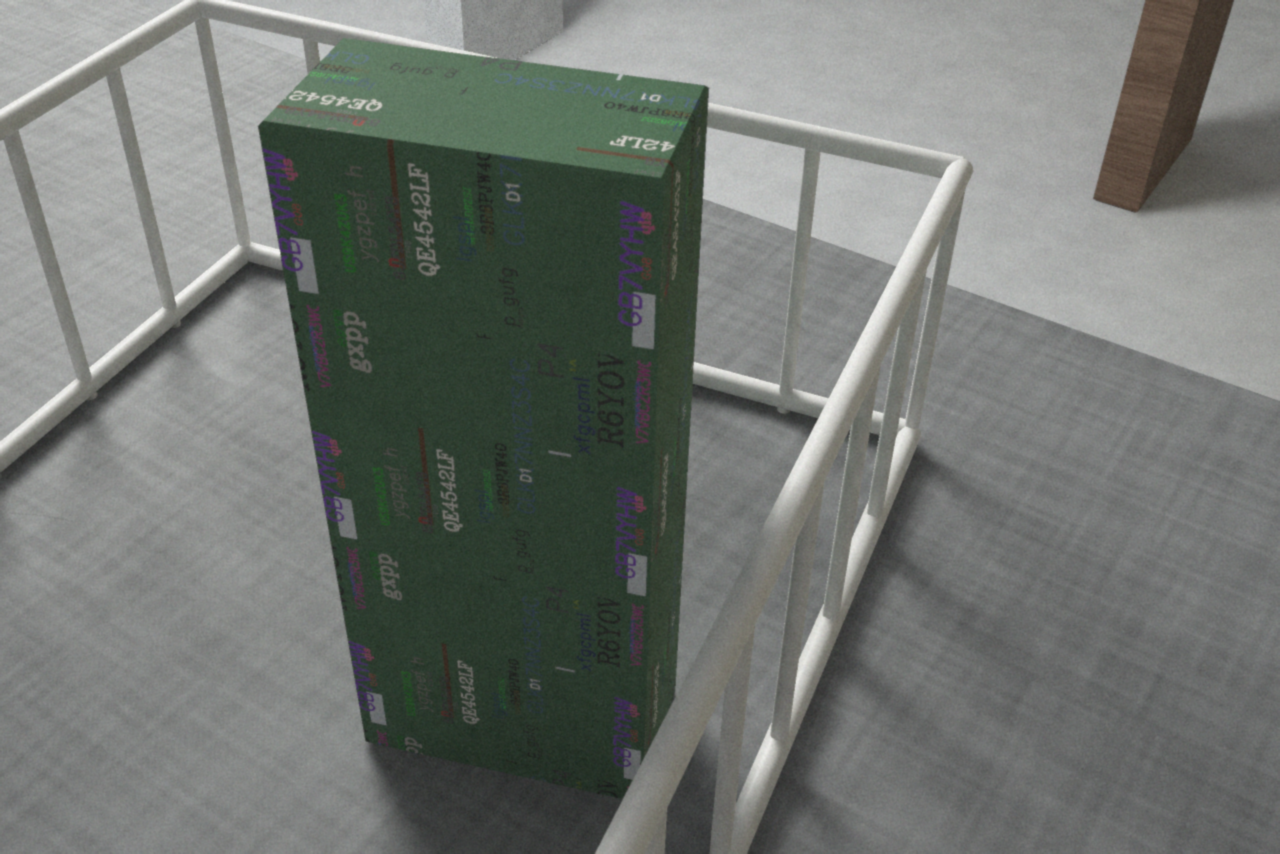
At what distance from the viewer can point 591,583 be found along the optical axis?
0.319 m

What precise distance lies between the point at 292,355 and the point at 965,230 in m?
1.464

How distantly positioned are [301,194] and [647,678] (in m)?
0.143

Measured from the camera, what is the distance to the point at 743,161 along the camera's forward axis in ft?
6.488

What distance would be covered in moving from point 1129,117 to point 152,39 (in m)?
1.595

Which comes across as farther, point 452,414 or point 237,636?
point 237,636

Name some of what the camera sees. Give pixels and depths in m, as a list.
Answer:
- box (498, 392): 0.289 m

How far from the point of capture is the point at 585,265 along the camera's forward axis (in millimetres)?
263

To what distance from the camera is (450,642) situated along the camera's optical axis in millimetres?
346

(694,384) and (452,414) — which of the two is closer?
(452,414)

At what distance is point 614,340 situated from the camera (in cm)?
27.3

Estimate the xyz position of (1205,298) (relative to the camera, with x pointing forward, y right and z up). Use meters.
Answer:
(1.736, 0.708, 0.161)

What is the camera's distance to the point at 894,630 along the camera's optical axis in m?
0.419

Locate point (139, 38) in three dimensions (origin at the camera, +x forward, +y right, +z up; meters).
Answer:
(0.467, -0.169, 0.131)

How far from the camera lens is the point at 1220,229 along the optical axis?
1.862 metres

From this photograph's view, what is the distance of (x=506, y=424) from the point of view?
0.294 m

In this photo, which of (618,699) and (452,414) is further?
(618,699)

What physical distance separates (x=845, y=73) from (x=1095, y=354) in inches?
69.33
